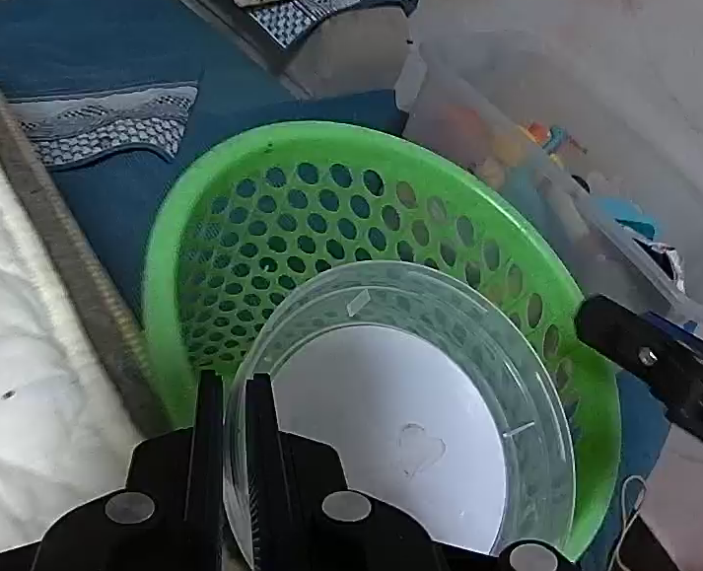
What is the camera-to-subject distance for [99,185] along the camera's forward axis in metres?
0.65

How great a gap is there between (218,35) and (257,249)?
0.76m

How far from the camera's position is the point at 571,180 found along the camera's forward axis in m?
0.56

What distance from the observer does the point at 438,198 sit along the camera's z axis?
15.08 inches

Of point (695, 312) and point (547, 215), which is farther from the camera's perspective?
point (547, 215)

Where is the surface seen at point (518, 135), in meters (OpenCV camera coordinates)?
(0.172, -0.145, 0.585)

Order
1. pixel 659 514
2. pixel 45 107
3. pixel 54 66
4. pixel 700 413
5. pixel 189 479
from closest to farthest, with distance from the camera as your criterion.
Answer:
pixel 189 479 < pixel 700 413 < pixel 45 107 < pixel 54 66 < pixel 659 514

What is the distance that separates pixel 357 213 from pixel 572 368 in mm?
168

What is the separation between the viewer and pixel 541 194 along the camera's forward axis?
60.8 centimetres

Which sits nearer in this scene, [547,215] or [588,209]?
[588,209]

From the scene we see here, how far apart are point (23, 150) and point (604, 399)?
347 millimetres

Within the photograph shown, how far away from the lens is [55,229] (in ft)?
0.83

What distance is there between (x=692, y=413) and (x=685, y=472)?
0.91 m

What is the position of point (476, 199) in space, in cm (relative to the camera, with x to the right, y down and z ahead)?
(8.1, -5.3, 37.9)

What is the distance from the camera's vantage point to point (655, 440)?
760 millimetres

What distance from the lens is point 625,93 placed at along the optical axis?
791 millimetres

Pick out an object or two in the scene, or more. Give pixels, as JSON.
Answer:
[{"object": "basket", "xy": [218, 209]}]

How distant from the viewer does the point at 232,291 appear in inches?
15.72
